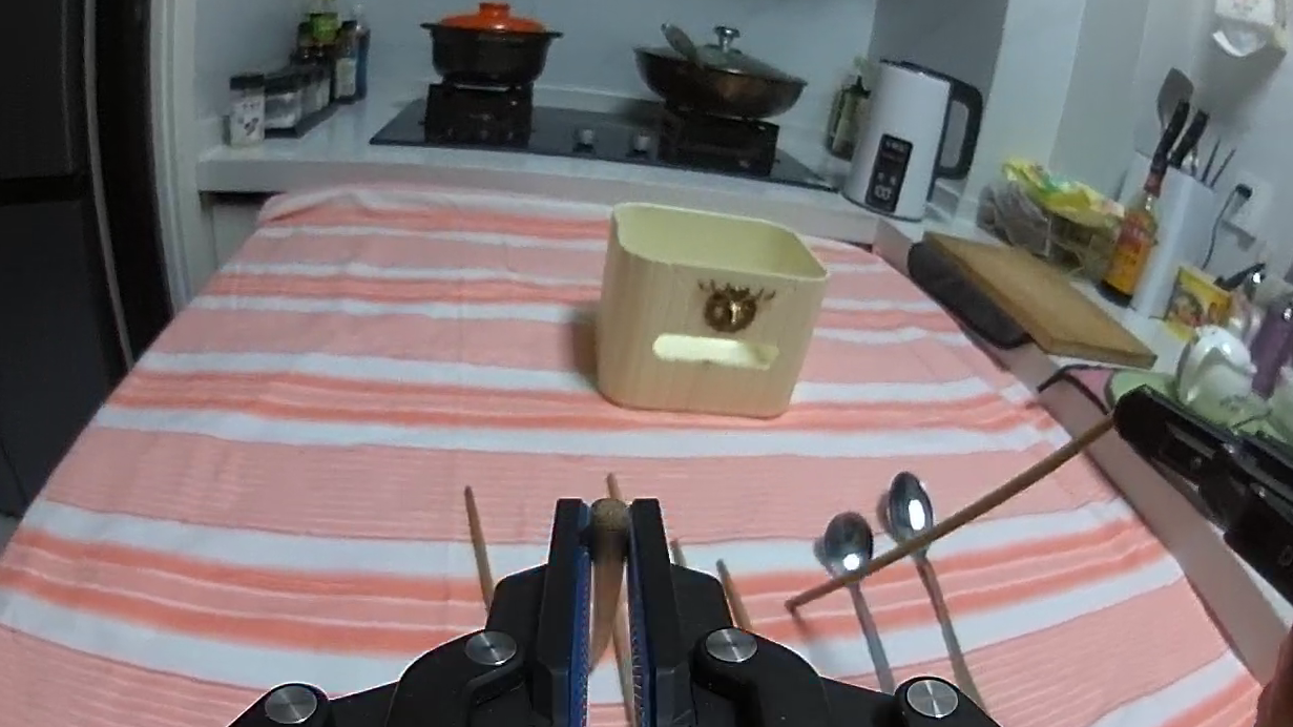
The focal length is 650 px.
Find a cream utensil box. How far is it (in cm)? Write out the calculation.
Pixel: (709, 300)
Edge pixels: (601, 300), (813, 329)
Size in the image = sqrt((813 - 601)**2 + (329 - 300)**2) = 214 px
Physical size ~ 16.4 cm
Depth = focal length * physical size / size in the image = 650 * 16.4 / 214 = 49.8 cm
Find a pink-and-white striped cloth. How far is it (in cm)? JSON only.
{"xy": [259, 519], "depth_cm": 34.2}
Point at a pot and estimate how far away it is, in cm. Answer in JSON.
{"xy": [714, 78], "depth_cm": 98.7}
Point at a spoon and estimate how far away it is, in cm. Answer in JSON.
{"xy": [849, 542], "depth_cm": 36.9}
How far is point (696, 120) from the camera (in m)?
1.098
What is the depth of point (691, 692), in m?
0.068
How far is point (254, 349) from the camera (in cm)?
49.0
